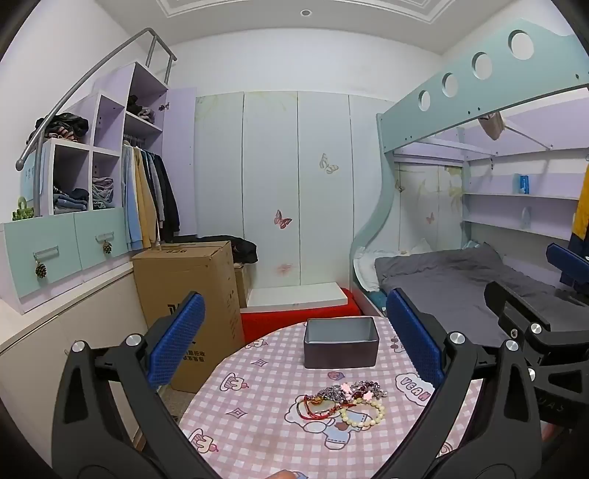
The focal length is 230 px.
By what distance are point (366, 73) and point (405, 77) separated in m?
0.389

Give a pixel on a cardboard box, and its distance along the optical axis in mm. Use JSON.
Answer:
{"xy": [205, 275], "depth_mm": 858}

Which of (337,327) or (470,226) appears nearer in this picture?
(337,327)

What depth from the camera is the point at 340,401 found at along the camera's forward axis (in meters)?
0.281

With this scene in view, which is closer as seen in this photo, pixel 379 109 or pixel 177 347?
pixel 177 347

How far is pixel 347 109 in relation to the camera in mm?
1508

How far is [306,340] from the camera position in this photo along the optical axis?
39.4 cm

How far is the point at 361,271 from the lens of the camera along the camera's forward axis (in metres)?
1.483

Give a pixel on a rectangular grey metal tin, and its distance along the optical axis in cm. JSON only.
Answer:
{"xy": [341, 343], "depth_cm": 36.5}

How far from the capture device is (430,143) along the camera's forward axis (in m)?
1.171

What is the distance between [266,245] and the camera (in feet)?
5.186

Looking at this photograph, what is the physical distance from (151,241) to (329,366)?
1.101 metres

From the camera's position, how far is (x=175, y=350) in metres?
0.075

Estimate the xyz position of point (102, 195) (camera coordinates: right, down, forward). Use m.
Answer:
(-0.947, -0.154, 0.809)

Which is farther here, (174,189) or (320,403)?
(174,189)

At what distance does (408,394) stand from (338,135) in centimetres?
156.8

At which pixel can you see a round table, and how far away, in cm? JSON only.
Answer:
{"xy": [258, 416], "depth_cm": 25.7}

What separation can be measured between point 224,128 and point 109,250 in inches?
43.49

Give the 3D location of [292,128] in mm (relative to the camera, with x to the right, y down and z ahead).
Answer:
(-26, -687, 1497)

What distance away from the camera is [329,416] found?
0.256 m
